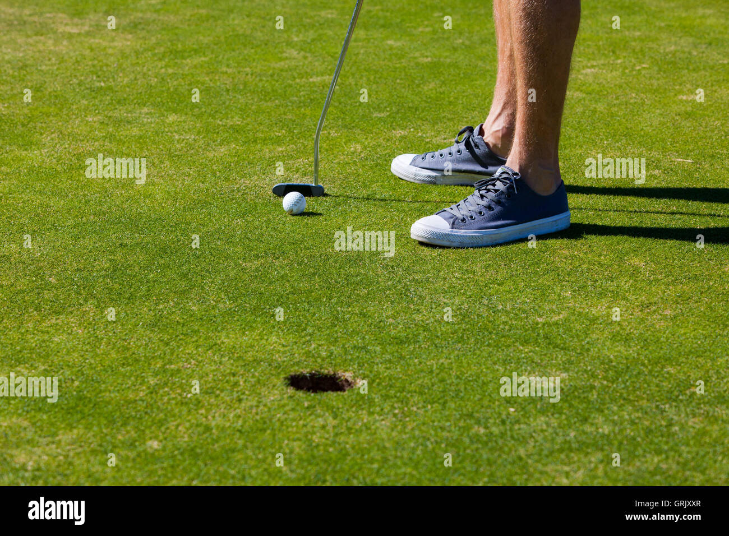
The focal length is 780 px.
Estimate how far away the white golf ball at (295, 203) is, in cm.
319.1
